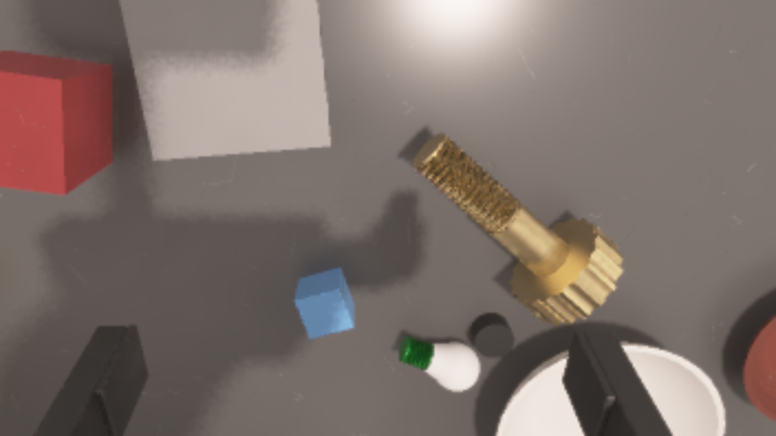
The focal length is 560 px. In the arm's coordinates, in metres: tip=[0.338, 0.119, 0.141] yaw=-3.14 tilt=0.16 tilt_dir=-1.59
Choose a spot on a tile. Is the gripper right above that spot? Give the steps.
Tile: at (228, 53)
Going straight down, the gripper lands at: (355, 167)
Gap right in the image ~ -0.055 m
Gap up in the image ~ 0.053 m
Image right, in the arm's axes = (cos(yaw), sin(yaw)) = (cos(-3.14), sin(-3.14)) = (-1.000, -0.002)
Image up, in the arm's axes = (-sin(yaw), cos(yaw)) = (0.002, -1.000)
Move = gap right * image right + gap up * image up = -0.055 * (-1.000, -0.002) + 0.053 * (0.002, -1.000) = (0.055, -0.053) m
Goal = tip + move = (0.338, 0.119) + (0.055, -0.053) = (0.393, 0.066) m
Distance to move = sqrt(0.055**2 + (-0.053)**2) = 0.076 m
Lined up (within 0.02 m)? 0.076 >= 0.02, so no
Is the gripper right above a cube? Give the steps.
Cube: at (325, 302)
Going straight down, the gripper lands at: (355, 167)
Gap right in the image ~ -0.014 m
Gap up in the image ~ -0.060 m
Image right, in the arm's axes = (cos(yaw), sin(yaw)) = (cos(-3.14), sin(-3.14)) = (-1.000, -0.002)
Image up, in the arm's axes = (-sin(yaw), cos(yaw)) = (0.002, -1.000)
Move = gap right * image right + gap up * image up = -0.014 * (-1.000, -0.002) + (-0.060) * (0.002, -1.000) = (0.014, 0.060) m
Goal = tip + move = (0.338, 0.119) + (0.014, 0.060) = (0.352, 0.179) m
Distance to move = sqrt(0.014**2 + 0.060**2) = 0.062 m
Lined up (within 0.02 m)? 0.062 >= 0.02, so no
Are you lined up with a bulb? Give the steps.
Bulb: at (442, 362)
Going straight down, the gripper lands at: (355, 167)
Gap right in the image ~ 0.044 m
Gap up in the image ~ -0.095 m
Image right, in the arm's axes = (cos(yaw), sin(yaw)) = (cos(-3.14), sin(-3.14)) = (-1.000, -0.002)
Image up, in the arm's axes = (-sin(yaw), cos(yaw)) = (0.002, -1.000)
Move = gap right * image right + gap up * image up = 0.044 * (-1.000, -0.002) + (-0.095) * (0.002, -1.000) = (-0.044, 0.095) m
Goal = tip + move = (0.338, 0.119) + (-0.044, 0.095) = (0.294, 0.214) m
Distance to move = sqrt((-0.044)**2 + 0.095**2) = 0.105 m
Lined up (within 0.02 m)? 0.105 >= 0.02, so no
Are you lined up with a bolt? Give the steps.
Bolt: at (554, 263)
Going straight down, the gripper lands at: (355, 167)
Gap right in the image ~ 0.087 m
Gap up in the image ~ -0.032 m
Image right, in the arm's axes = (cos(yaw), sin(yaw)) = (cos(-3.14), sin(-3.14)) = (-1.000, -0.002)
Image up, in the arm's axes = (-sin(yaw), cos(yaw)) = (0.002, -1.000)
Move = gap right * image right + gap up * image up = 0.087 * (-1.000, -0.002) + (-0.032) * (0.002, -1.000) = (-0.087, 0.032) m
Goal = tip + move = (0.338, 0.119) + (-0.087, 0.032) = (0.251, 0.151) m
Distance to move = sqrt((-0.087)**2 + 0.032**2) = 0.093 m
Lined up (within 0.02 m)? 0.093 >= 0.02, so no
